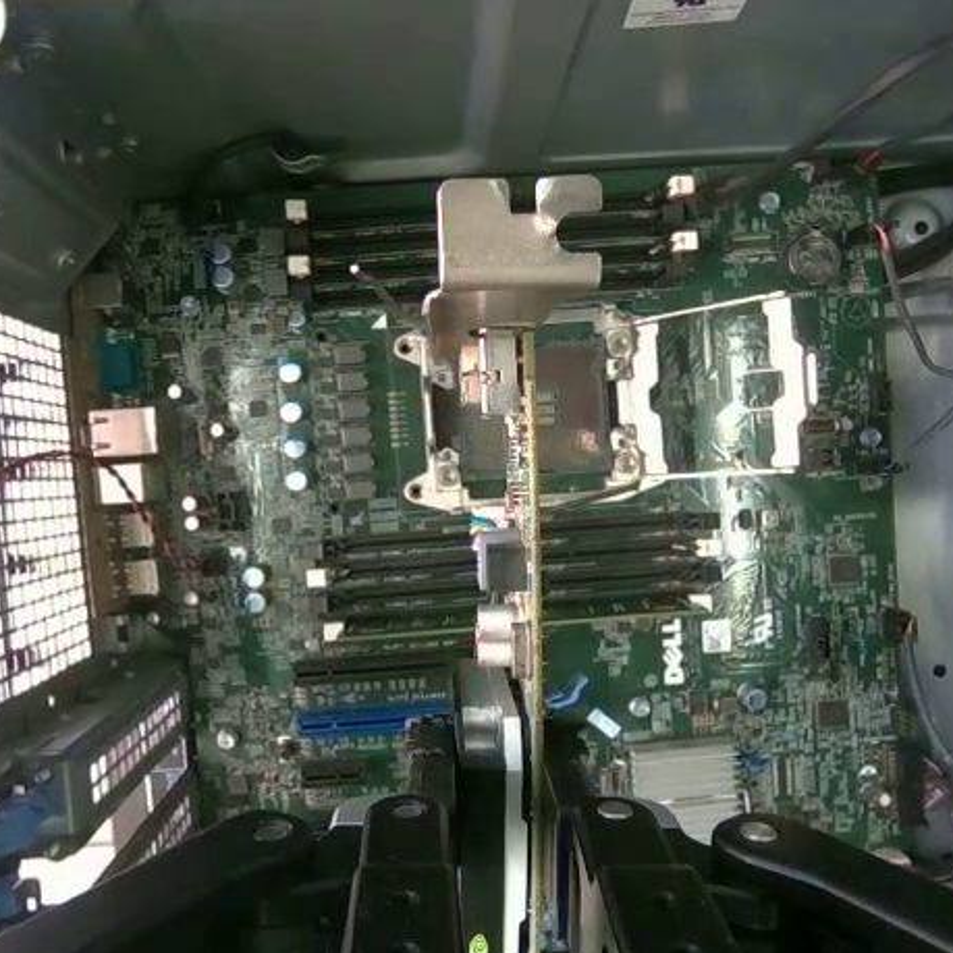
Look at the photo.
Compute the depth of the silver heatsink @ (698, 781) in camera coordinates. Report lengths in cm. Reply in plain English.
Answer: Along the camera's viewing axis, the silver heatsink @ (698, 781) is 32.4 cm out.
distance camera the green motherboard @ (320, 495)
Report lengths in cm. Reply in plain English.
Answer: The green motherboard @ (320, 495) appears at a camera distance of 31.8 cm.
